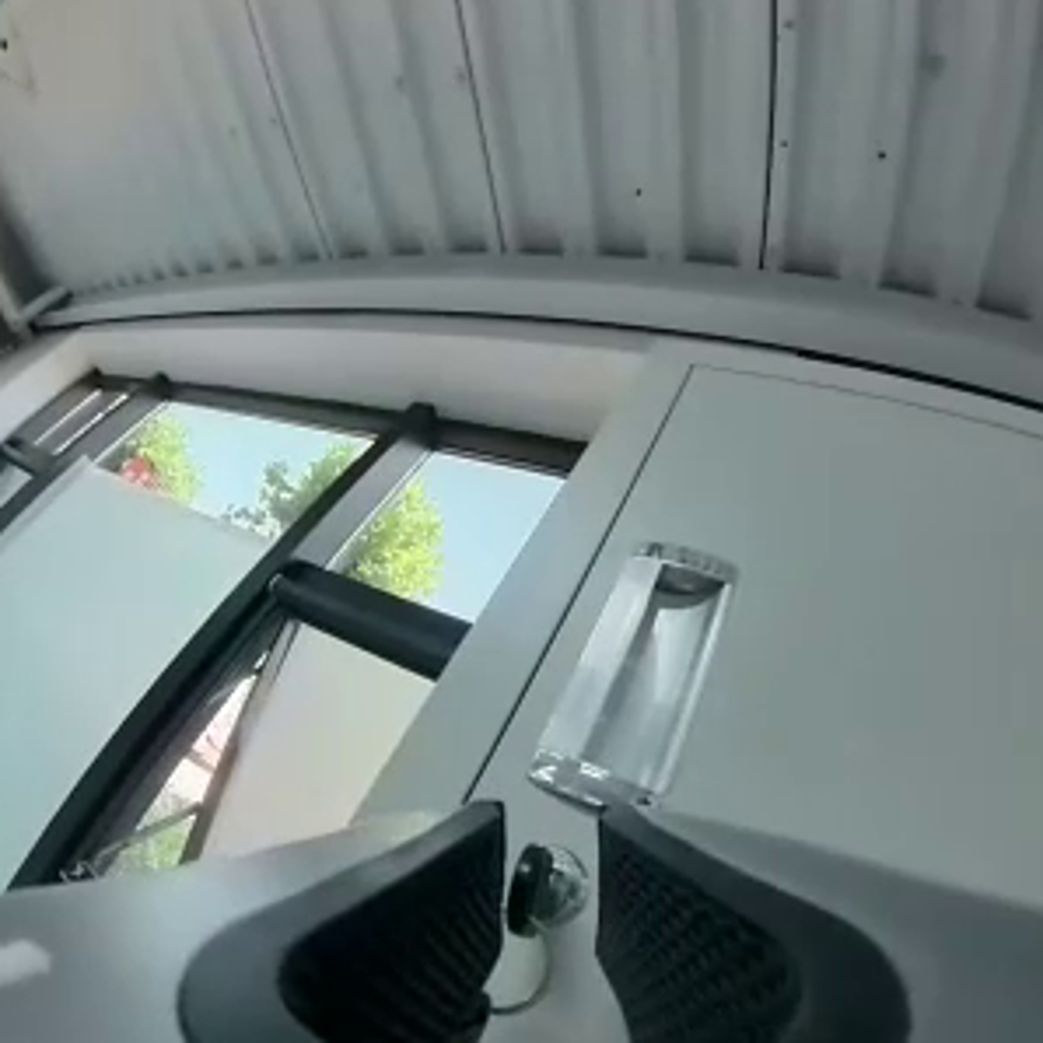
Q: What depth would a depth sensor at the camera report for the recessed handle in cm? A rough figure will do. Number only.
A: 17
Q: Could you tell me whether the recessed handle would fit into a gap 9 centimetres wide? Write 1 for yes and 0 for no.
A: 1
